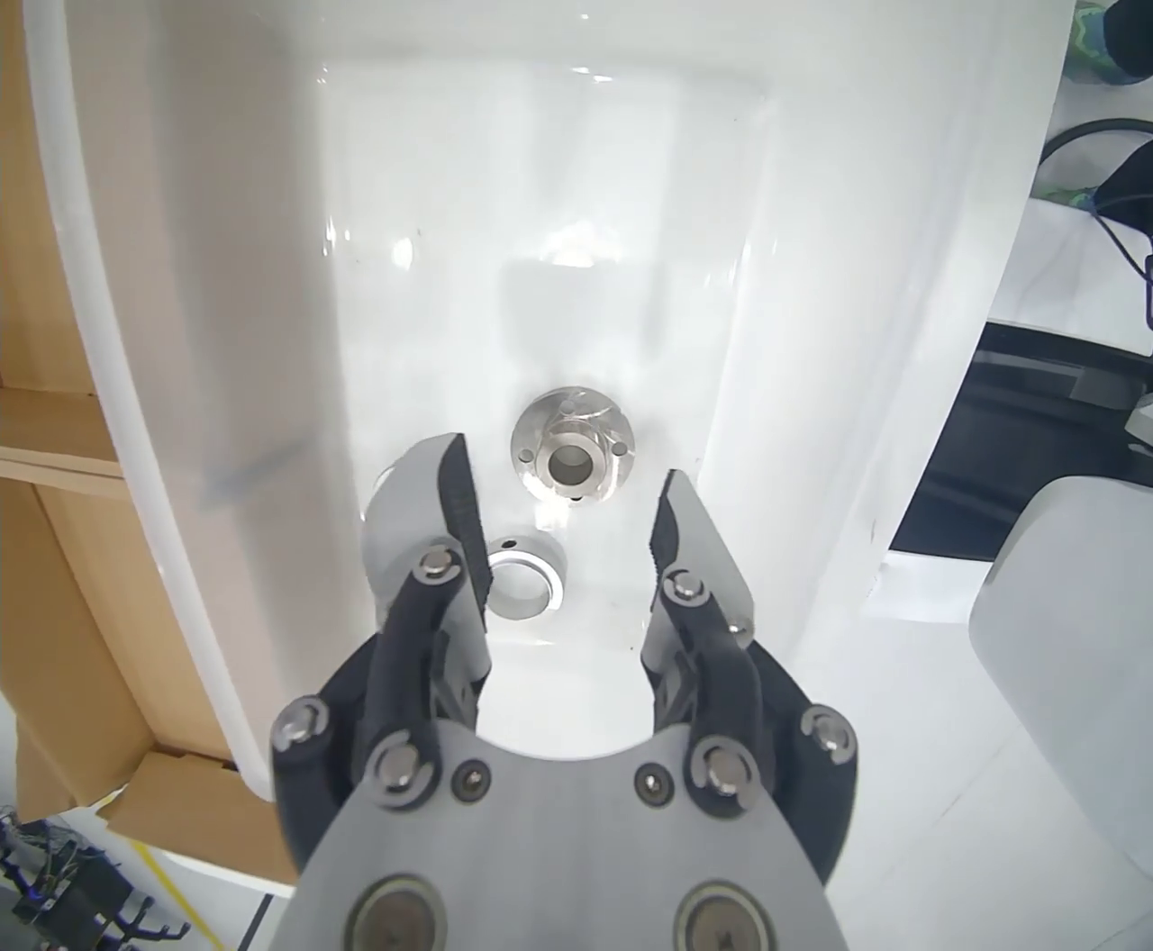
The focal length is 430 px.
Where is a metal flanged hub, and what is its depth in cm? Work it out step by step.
Location: (572, 454)
Edge pixels: (511, 439), (634, 449)
Apparent size = √((634 − 511)² + (449 − 439)²) = 123 px
True size ≈ 5.5 cm
Depth = focal length × true size / apparent size = 430 × 5.5 / 123 = 19.2 cm
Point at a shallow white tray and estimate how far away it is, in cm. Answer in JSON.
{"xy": [812, 270], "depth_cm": 16.7}
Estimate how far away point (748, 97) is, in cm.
14.5
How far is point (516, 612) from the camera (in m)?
0.233
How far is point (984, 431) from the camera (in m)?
0.531
